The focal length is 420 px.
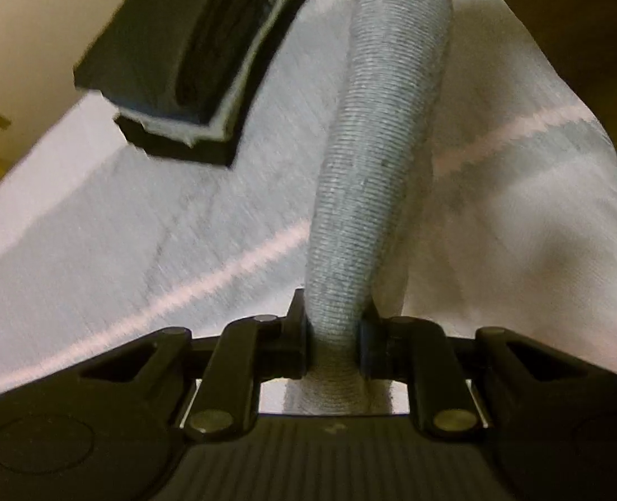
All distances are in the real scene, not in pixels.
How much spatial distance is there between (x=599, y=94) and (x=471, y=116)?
0.929 m

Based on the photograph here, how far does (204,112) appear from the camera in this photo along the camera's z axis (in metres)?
0.500

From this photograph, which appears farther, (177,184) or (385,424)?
(177,184)

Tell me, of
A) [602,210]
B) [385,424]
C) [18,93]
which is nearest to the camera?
[385,424]

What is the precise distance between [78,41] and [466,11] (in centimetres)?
162.4

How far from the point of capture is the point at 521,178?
393 mm

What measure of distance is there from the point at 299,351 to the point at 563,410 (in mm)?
62

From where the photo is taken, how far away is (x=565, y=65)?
3.356 ft

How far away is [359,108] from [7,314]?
3.227 feet

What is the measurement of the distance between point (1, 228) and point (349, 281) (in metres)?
1.069

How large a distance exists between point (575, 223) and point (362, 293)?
35.3 centimetres

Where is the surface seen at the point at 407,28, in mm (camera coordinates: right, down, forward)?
(27, -60, 100)

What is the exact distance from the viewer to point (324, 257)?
0.379 ft

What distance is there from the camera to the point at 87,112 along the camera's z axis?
74.5cm

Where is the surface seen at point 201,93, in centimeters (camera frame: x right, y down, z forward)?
(-13.4, -18.9, 47.7)

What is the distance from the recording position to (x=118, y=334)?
1.957 ft

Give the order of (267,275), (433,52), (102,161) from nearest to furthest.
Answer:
(433,52), (267,275), (102,161)

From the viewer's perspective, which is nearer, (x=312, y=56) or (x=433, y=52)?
(x=433, y=52)

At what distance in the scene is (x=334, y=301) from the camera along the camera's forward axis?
0.116 metres

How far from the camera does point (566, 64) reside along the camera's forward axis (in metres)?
1.021

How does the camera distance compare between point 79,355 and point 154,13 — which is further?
point 79,355

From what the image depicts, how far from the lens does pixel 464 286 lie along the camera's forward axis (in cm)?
40.5

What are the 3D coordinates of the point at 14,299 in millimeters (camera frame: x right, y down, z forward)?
(-651, 125, 759)
